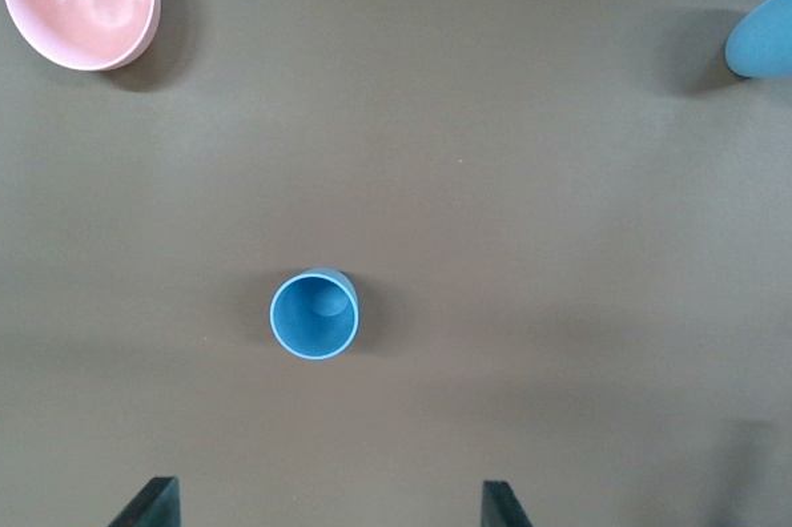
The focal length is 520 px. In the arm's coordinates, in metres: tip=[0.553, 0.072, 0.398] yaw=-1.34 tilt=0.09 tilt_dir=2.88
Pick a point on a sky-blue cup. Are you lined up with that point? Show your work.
Sky-blue cup: at (314, 306)
Where the gripper would land: (371, 288)
Error right in the picture ≈ -0.062 m
Error up in the picture ≈ -0.019 m
Picture right, in the arm's axes = (cos(yaw), sin(yaw)) = (cos(-1.34), sin(-1.34)) = (0.229, -0.973)
Picture up, in the arm's axes = (-sin(yaw), cos(yaw)) = (0.973, 0.229)
Move = error right × picture right + error up × picture up = -0.062 × (0.229, -0.973) + (-0.019) × (0.973, 0.229) = (-0.033, 0.056) m
New position = tip + move = (0.553, 0.072) + (-0.033, 0.056) = (0.520, 0.128) m
Distance to move = √((-0.033)² + 0.056²) = 0.065 m
Lined up (within 0.02 m)? 0.065 ≥ 0.02, so no
